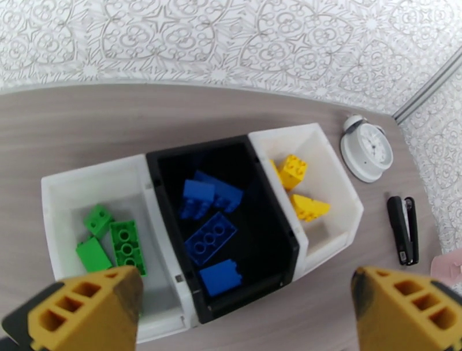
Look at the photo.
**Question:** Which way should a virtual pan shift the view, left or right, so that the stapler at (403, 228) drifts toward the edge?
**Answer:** left

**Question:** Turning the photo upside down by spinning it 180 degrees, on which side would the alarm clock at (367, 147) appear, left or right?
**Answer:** left

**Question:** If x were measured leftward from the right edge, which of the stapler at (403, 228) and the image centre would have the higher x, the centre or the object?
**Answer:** the centre

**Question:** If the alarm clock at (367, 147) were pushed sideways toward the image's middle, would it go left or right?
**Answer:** left

